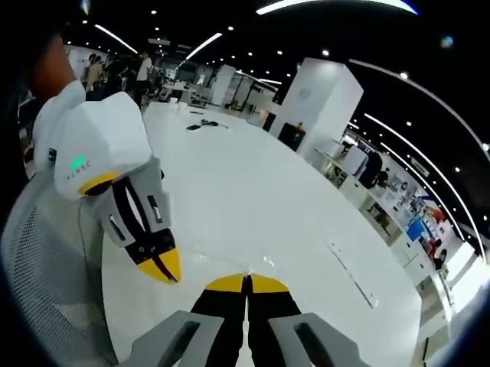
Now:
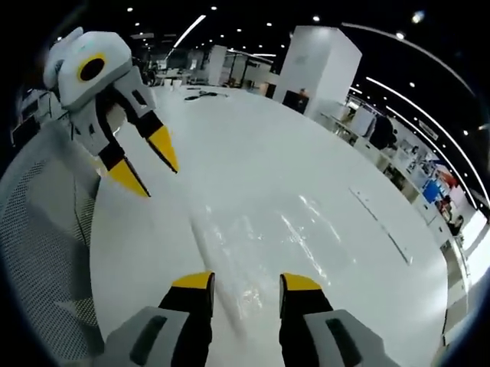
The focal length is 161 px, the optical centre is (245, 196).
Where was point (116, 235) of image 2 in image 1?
[124, 271]
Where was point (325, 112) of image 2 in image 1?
[320, 148]
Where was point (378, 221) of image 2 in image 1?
[347, 270]
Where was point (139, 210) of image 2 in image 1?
hidden
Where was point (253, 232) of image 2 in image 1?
hidden
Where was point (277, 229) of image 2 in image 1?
hidden
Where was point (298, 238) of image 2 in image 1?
hidden
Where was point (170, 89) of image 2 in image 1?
[174, 110]
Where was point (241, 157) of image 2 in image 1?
[231, 208]
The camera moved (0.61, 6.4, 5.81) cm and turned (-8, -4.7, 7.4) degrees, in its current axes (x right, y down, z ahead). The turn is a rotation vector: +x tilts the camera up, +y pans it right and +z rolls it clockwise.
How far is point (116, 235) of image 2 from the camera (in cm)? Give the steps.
Match in image 1: (124, 271)
Lens distortion: too large to triangulate
Estimated depth ≈ 15.6 cm
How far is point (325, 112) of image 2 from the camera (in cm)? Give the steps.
Match in image 1: (320, 148)
Lens distortion: too large to triangulate
Estimated depth ≈ 230.6 cm
